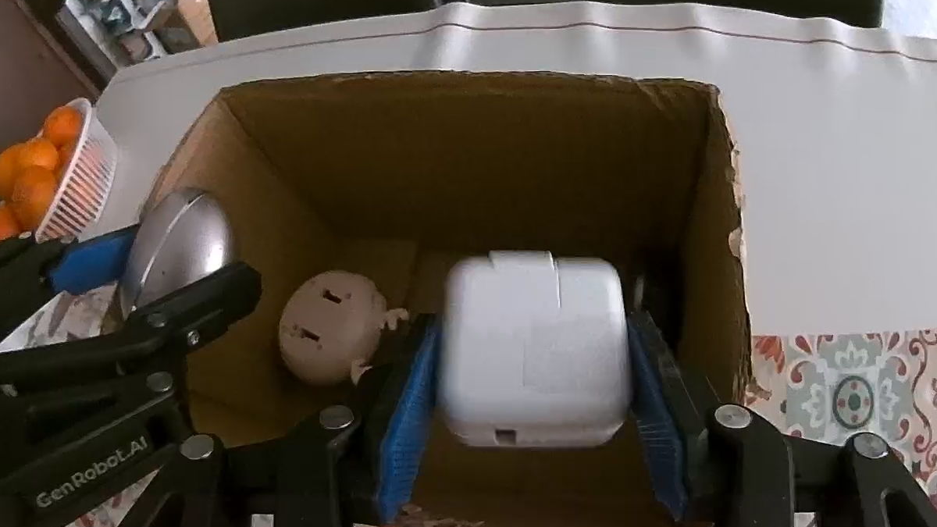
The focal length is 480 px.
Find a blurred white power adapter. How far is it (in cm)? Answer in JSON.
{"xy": [537, 352], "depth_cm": 10.2}
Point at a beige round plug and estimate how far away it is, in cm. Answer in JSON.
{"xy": [330, 325], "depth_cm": 23.7}
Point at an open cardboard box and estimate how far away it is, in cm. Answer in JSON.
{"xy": [728, 211], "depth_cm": 13.6}
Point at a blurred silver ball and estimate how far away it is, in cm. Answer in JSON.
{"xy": [182, 247], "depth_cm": 13.1}
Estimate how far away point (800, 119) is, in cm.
32.4
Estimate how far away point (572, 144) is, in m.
0.190
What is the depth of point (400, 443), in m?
0.076
